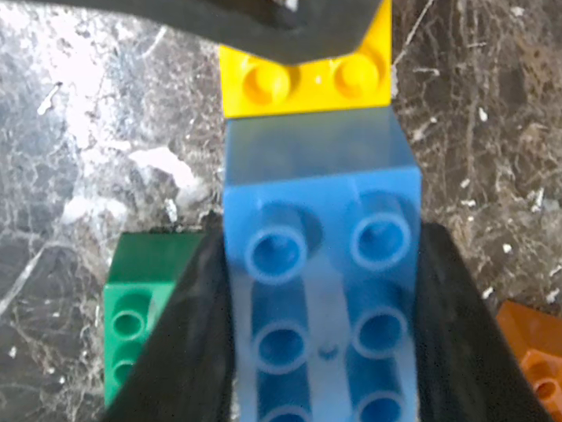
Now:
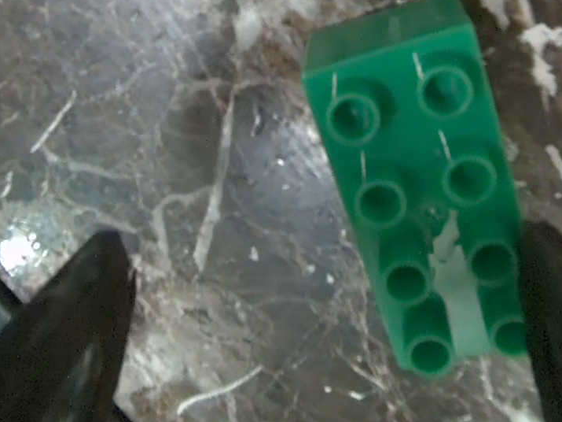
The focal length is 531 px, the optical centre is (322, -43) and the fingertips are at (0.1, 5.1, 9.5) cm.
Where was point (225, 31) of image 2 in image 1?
[56, 208]
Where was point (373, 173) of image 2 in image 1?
[127, 357]
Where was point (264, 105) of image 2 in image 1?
[63, 260]
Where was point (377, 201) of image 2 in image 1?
[122, 371]
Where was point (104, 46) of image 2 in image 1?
out of view
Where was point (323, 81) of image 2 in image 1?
[119, 292]
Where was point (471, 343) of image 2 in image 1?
out of view
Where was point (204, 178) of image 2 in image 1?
out of view
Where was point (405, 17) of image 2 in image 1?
[179, 245]
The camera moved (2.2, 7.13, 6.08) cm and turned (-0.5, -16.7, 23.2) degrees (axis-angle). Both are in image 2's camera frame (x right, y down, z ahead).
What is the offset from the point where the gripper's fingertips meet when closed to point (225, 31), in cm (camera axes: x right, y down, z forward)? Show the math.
Match in image 1: (56, 208)
Lens distortion: small, but non-square pixels can throw off triangulation
Estimated depth ≈ 11.3 cm
Right of the camera = (x - centre x) · depth / focal length = (225 - 322) · 11.3 / 531 = -2.1 cm
Down from the camera = (y - centre y) · depth / focal length = (31 - (-43)) · 11.3 / 531 = 1.6 cm
From the fingertips = (right, down, depth) - fingertips = (-2.1, 1.6, 11.3) - (0.1, 5.1, 9.5) = (-2.2, -3.5, 1.8) cm
Between the fingers? no
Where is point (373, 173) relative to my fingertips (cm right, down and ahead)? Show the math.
Match in image 1: (127, 357)
Lens distortion: small, but non-square pixels can throw off triangulation
Estimated depth ≈ 9.5 cm
Right of the camera ≈ 0.9 cm
Down from the camera ≈ 3.6 cm
From the fingertips = (right, down, depth) - fingertips = (0.9, 3.6, 9.5) - (0.1, 5.1, 9.5) = (0.8, -1.5, 0.0) cm
Between the fingers? maybe
